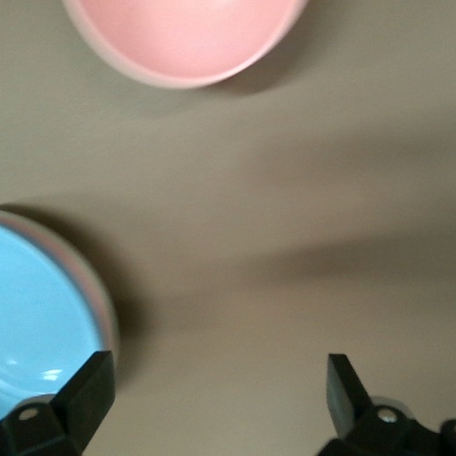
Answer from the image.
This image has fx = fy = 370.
Input: How far left or right of the fingertips is the blue plate seen at (9, 314)?
Output: 7.3 in left or so.
Input: Would a 13 in advance of the TCP along its approach vector fall short of the blue plate seen at (9, 314)?
Output: No.
